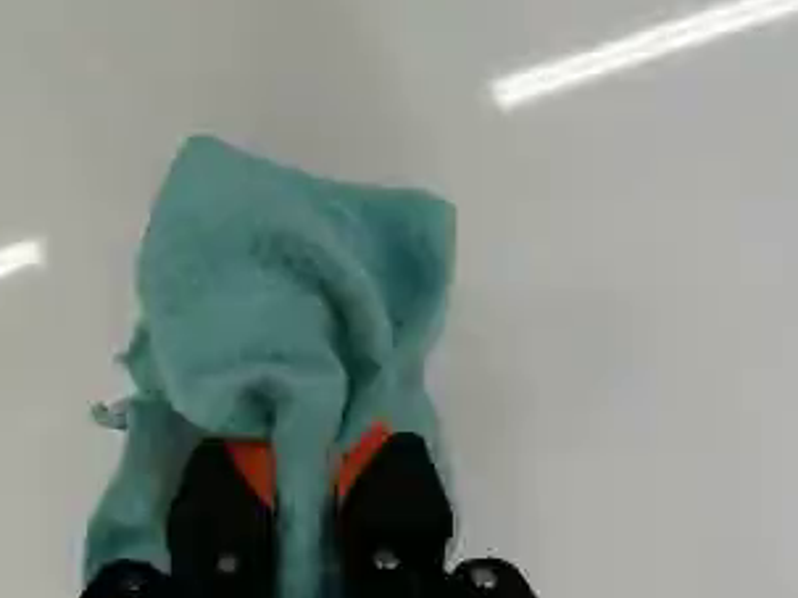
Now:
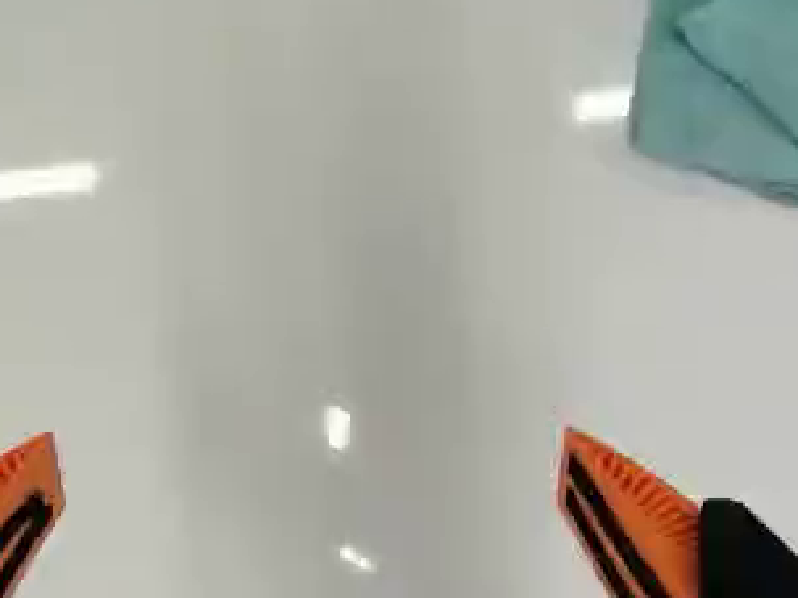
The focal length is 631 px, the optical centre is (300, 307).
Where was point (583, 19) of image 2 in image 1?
[311, 113]
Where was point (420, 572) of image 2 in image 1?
out of view
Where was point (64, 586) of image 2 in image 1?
out of view
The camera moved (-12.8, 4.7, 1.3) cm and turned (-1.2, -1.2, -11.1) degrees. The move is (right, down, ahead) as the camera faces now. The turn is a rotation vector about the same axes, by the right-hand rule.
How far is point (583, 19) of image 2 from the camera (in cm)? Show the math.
Same point in image 1: (311, 113)
Lens distortion: small
Corrected for the turn = (311, 113) rotated by (1.2, 1.2, 11.1) degrees = (363, 105)
Parallax in x = 363 - 583 = -220 px
Pixels from centre = 363 - 300 = 63 px
Depth = (focal length · move right - pixels from centre · move ahead) / parallax = (631 · (-12.8) - 63 · 1.3) / (-220) = (-8076.8 - 81.9) / (-220) = -8158.7 / (-220) = 37.1 cm
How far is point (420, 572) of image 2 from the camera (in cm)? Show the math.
Same point in image 1: out of view, so can't triangulate
Estimated depth ≈ 34.0 cm
